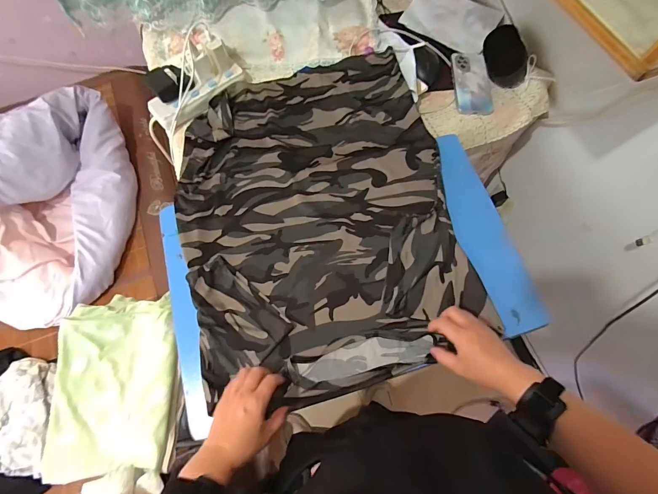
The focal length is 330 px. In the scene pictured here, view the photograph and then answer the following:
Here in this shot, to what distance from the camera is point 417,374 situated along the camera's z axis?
140.7 cm

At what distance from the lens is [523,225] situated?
0.99 meters

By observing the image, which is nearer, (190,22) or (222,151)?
(222,151)

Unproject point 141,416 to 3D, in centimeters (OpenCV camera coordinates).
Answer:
(-35.1, 31.7, 61.9)

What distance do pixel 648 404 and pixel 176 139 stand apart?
3.938 ft

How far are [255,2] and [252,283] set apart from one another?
0.65m

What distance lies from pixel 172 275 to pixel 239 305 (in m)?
0.13

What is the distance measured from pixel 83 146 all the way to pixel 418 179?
962 millimetres

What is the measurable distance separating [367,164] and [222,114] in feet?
1.08

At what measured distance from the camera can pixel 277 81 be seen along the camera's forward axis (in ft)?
2.43

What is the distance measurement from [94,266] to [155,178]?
0.32 meters

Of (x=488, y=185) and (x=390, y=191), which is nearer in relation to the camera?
(x=390, y=191)

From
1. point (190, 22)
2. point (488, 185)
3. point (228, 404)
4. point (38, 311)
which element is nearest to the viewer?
point (228, 404)

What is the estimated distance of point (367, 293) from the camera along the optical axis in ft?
1.84

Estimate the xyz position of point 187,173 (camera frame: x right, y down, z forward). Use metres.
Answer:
(-0.281, -0.146, 0.655)

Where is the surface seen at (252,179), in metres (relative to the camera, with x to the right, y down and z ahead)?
(-0.145, -0.128, 0.628)

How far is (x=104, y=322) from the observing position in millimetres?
686

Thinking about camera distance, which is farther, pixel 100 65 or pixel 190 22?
pixel 100 65

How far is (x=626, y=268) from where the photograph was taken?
2.402 feet

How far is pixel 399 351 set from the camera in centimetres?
52.6

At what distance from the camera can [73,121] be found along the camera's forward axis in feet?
3.07

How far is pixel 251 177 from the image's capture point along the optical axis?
0.63 metres

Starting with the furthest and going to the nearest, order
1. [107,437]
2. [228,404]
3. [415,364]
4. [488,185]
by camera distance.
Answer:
1. [488,185]
2. [107,437]
3. [415,364]
4. [228,404]
